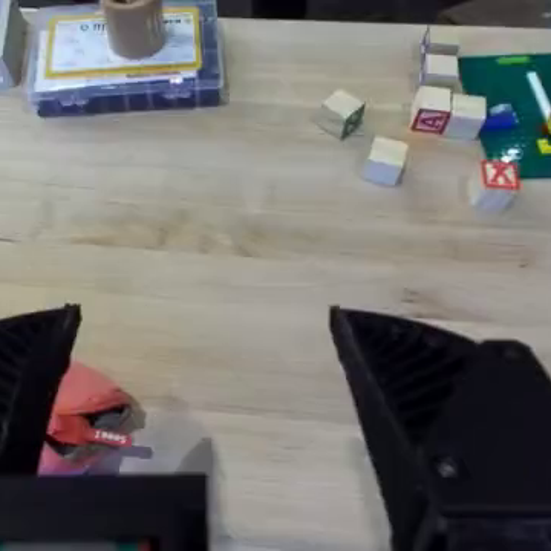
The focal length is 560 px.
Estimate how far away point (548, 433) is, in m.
0.111
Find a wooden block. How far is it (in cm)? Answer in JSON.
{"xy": [387, 150], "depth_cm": 50.4}
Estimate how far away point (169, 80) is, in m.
0.552
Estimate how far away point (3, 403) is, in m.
0.131
